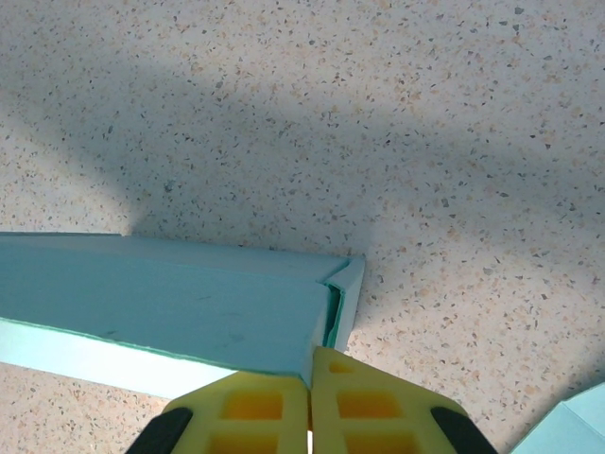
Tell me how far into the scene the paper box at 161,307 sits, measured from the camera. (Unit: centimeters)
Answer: It's 9.3 centimeters away.
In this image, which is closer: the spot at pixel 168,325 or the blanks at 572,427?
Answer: Looks like the spot at pixel 168,325.
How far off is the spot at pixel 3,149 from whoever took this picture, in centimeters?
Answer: It's about 27.9 centimeters away.
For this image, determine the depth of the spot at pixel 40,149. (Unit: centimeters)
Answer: Roughly 26.9 centimeters from the viewpoint.
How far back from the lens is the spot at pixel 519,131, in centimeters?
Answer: Close to 18.5 centimeters.
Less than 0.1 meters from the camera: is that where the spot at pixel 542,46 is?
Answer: Nope
